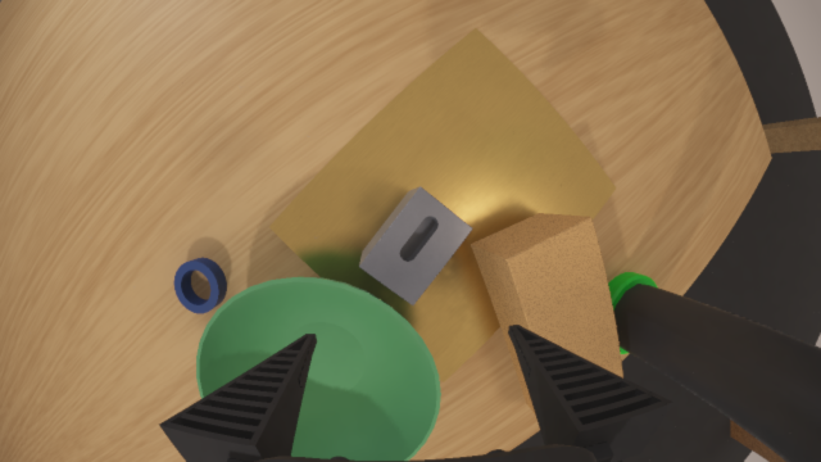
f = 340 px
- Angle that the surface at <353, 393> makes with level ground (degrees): 14
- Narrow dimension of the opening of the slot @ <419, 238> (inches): 0.4
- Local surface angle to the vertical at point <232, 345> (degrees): 31
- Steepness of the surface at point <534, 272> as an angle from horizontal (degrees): 0
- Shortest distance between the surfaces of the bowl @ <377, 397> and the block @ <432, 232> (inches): 0.4
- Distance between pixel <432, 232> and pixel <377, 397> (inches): 6.6
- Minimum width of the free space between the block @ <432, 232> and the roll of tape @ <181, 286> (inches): 5.1
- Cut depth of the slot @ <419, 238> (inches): 0.6
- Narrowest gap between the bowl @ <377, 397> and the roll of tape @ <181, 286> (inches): 1.3
